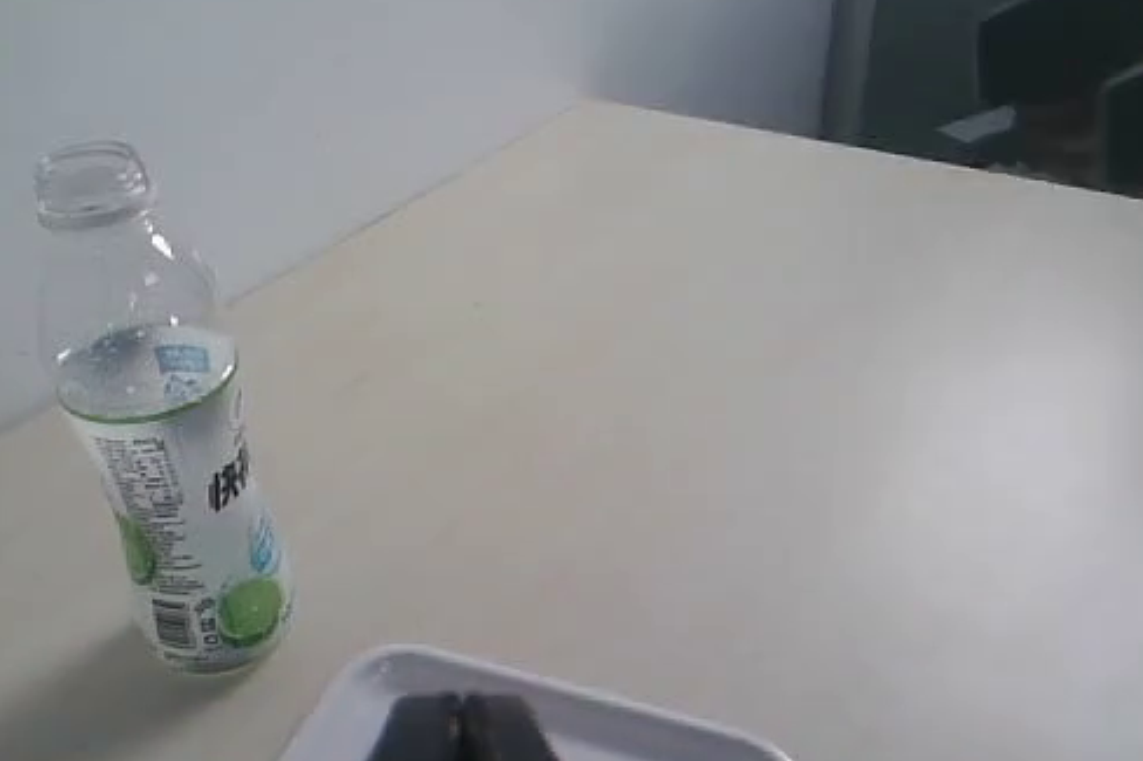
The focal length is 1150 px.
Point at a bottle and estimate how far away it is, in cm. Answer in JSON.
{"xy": [139, 352], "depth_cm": 40.6}
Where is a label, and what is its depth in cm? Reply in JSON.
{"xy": [207, 560], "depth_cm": 46.9}
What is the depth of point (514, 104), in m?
0.954
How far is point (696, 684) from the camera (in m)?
0.481
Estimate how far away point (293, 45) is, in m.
0.750
